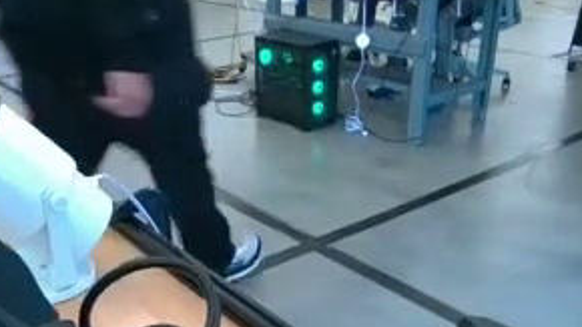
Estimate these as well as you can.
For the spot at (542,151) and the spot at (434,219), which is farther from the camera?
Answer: The spot at (542,151).
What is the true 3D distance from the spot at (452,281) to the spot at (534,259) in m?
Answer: Approx. 0.36 m.
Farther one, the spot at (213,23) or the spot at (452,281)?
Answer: The spot at (213,23).
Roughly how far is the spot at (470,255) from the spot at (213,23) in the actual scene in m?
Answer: Approx. 4.16 m.
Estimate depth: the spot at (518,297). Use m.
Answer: Approx. 2.20 m.
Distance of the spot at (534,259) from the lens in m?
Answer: Approx. 2.44 m.
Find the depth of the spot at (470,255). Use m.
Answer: Approx. 2.46 m.
